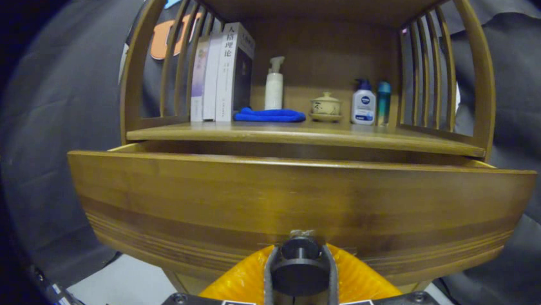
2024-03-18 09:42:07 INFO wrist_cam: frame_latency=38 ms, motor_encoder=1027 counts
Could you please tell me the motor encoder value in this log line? The motor encoder value is 1027 counts.
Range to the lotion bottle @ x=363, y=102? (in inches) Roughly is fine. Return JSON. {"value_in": 19}
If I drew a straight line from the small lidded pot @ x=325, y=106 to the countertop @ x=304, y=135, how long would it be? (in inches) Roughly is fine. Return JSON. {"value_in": 11}
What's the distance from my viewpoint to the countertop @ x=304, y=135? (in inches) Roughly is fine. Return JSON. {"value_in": 8}
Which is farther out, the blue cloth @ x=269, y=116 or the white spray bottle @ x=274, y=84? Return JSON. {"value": "white spray bottle"}
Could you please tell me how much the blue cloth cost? Sorry, the photo can't show its price.
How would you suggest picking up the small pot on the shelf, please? Please grip its body gently, not the lid.
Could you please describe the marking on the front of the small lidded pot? It has a dark, character-like marking on its front.
